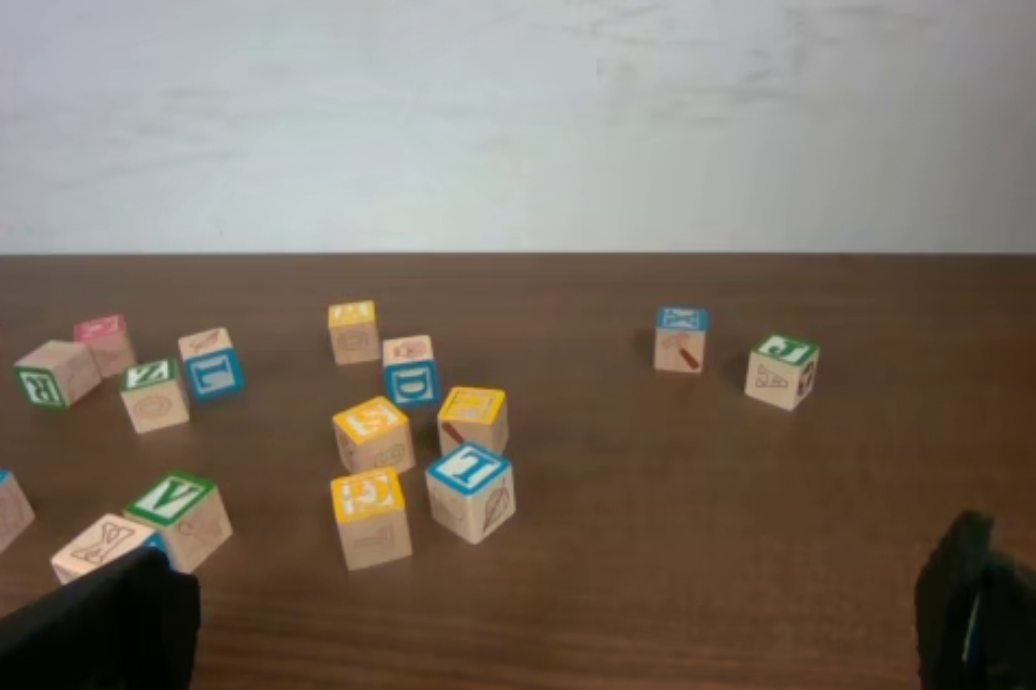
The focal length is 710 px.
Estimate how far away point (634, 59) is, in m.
0.545
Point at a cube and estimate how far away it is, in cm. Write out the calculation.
Position in the image: (471, 475)
Opposite edges: (435, 519), (508, 460)
Apparent span = √((508 − 435)² + (519 − 460)²) = 94 px
Real span ≈ 4.5 cm
Depth = focal length × real span / apparent span = 710 × 4.5 / 94 = 34.0 cm
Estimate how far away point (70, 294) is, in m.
0.603
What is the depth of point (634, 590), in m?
0.303
